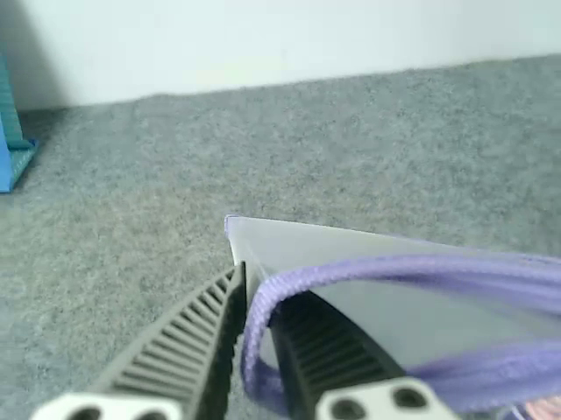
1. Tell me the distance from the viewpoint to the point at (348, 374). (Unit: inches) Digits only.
3.3
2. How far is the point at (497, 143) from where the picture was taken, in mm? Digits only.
410
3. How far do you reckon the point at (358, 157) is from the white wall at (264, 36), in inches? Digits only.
7.2
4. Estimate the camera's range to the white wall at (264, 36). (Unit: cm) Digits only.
45.5
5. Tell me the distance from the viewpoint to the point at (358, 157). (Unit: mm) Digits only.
405
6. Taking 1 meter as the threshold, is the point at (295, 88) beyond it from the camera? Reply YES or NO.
NO
